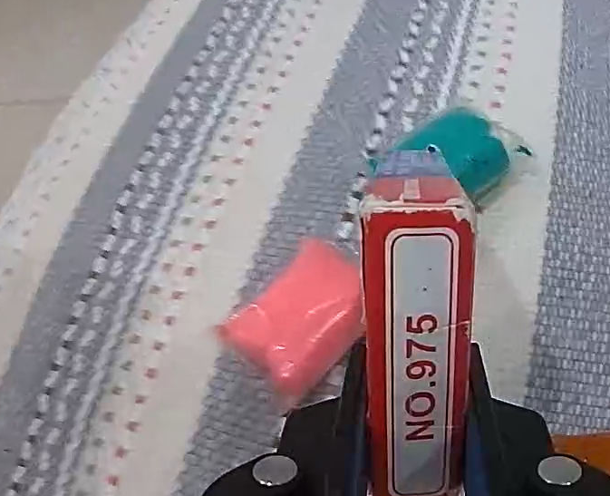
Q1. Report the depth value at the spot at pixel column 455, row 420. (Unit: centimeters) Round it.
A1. Looks like 9 centimeters.

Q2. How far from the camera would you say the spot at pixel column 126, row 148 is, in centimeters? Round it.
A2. It's roughly 31 centimeters from the lens.

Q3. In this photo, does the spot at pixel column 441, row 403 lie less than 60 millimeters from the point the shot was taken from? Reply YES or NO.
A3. NO

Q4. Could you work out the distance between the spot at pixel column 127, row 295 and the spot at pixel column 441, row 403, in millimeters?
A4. It comes to 201 millimeters.

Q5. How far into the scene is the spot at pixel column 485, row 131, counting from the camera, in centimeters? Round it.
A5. 22 centimeters, roughly.

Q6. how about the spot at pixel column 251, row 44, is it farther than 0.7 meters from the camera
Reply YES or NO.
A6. NO

